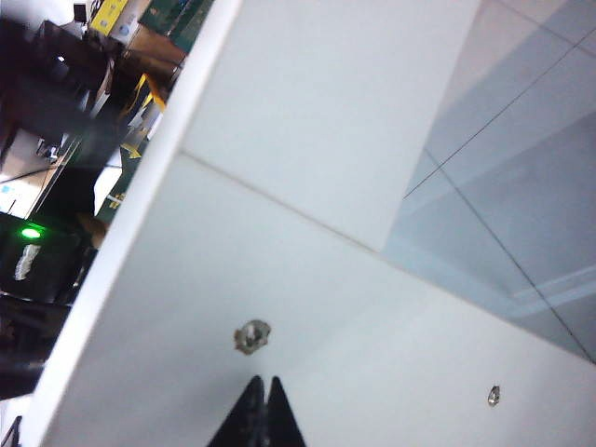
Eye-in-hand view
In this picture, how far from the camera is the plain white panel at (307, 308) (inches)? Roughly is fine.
4 in
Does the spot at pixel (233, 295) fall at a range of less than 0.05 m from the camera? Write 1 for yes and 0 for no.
0
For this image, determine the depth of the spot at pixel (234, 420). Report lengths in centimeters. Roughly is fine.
8 cm
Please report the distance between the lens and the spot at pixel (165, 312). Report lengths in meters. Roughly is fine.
0.09 m
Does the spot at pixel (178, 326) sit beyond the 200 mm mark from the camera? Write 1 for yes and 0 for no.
0
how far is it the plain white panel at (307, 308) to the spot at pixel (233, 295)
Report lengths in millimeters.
22 mm
